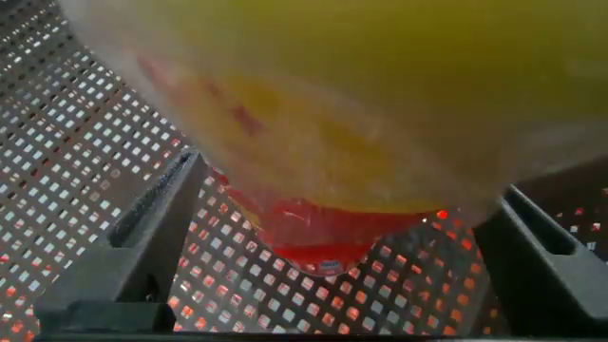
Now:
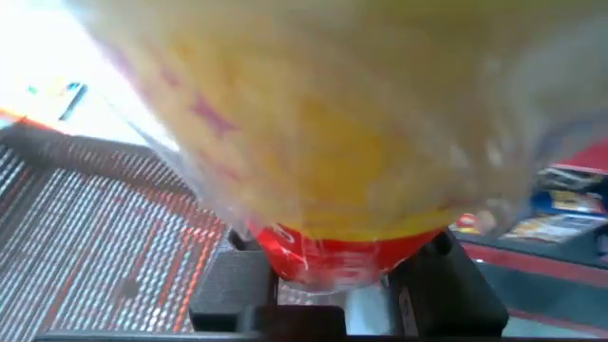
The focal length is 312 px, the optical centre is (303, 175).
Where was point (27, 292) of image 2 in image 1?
out of view
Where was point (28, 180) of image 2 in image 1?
out of view
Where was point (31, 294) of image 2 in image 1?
out of view
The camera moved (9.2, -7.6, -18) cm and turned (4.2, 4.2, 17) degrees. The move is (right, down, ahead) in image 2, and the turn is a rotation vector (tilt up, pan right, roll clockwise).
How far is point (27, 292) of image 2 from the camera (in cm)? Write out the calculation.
In image 1: out of view, so can't triangulate
Estimated depth ≈ 40.4 cm
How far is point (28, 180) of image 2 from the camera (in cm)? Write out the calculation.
In image 1: out of view, so can't triangulate
Estimated depth ≈ 46.0 cm
